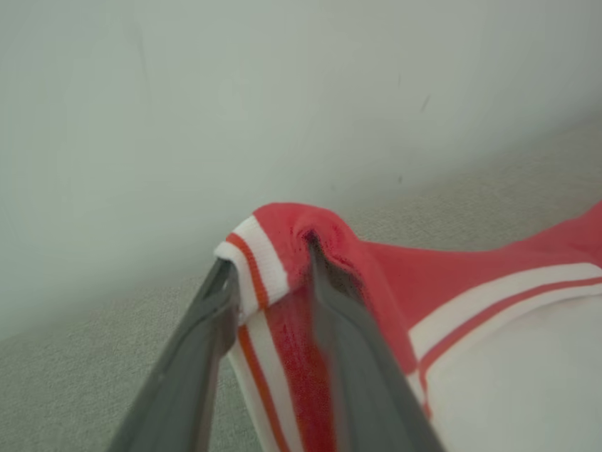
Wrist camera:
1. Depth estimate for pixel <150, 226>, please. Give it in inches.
About 15.6 inches.
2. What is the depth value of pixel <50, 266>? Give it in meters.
About 0.372 meters.
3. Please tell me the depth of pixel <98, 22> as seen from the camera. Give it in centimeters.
About 28.6 centimeters.
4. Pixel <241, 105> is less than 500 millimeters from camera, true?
Yes.
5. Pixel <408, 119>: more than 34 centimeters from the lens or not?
Yes.
